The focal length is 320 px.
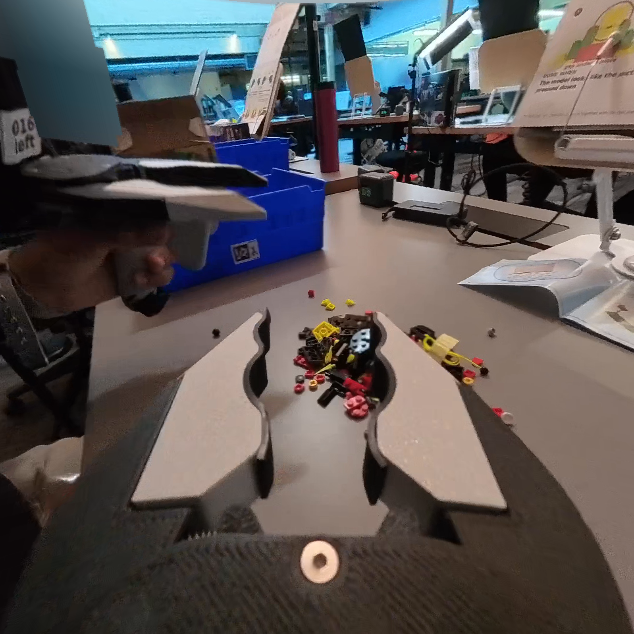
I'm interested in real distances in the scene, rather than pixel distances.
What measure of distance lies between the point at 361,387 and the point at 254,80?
144.0 centimetres

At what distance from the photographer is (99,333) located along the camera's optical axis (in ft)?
1.246

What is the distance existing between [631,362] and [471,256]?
24.3cm

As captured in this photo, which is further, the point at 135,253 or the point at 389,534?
the point at 135,253

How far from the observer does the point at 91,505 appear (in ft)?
0.194

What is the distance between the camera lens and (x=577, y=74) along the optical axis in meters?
0.337

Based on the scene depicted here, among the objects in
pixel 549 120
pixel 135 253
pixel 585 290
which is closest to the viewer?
pixel 135 253

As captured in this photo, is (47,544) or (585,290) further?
(585,290)

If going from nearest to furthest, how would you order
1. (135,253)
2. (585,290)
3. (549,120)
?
(135,253), (585,290), (549,120)

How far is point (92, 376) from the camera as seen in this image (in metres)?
0.310

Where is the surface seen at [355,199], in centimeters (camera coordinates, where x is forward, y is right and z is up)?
(79.9, 9.4, 27.8)

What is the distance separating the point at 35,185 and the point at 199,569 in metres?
0.254

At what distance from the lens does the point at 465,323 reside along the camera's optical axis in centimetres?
32.7

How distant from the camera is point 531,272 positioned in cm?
36.0

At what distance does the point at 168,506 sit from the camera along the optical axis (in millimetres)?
59

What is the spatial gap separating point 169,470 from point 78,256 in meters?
0.219

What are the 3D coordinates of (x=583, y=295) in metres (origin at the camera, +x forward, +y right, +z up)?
(0.325, 0.273, 0.020)

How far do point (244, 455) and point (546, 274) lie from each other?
0.391 m

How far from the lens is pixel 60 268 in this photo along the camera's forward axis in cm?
22.6

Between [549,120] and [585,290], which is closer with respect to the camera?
[585,290]

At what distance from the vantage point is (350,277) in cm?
44.5

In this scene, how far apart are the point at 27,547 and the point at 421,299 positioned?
0.400 meters

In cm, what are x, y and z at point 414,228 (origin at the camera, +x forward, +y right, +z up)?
(59.0, 17.7, 15.7)
